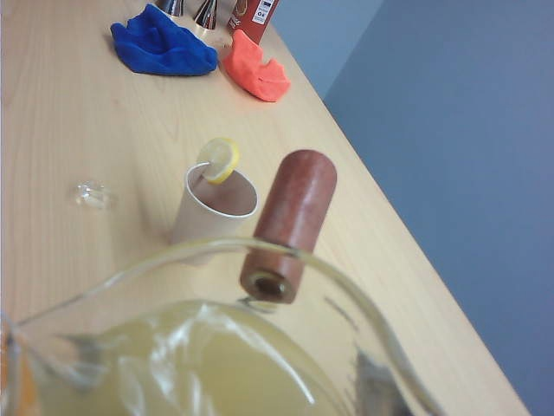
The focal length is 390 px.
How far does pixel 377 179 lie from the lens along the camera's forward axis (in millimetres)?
2181

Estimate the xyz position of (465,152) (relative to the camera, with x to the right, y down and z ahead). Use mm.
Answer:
(803, -236, 1734)

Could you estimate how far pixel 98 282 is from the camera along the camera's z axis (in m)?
0.363

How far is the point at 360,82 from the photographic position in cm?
237.9

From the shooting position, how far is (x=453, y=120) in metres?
1.801

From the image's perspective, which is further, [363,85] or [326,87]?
[326,87]

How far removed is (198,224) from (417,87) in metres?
1.891

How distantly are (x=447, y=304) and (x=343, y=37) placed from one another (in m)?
2.103

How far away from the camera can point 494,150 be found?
5.324ft

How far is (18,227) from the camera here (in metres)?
0.364

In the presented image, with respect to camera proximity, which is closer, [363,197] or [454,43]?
[363,197]

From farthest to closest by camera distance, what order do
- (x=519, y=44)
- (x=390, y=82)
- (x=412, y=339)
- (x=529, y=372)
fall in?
(x=390, y=82), (x=519, y=44), (x=529, y=372), (x=412, y=339)

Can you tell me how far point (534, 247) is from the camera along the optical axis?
4.802 ft

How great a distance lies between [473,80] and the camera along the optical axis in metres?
1.732

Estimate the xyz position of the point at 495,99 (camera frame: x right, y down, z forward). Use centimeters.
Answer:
(88.4, -44.5, 163.9)

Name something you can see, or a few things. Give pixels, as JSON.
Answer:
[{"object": "measuring cup", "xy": [215, 364]}]

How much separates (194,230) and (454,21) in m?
1.917

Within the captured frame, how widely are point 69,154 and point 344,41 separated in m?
2.226
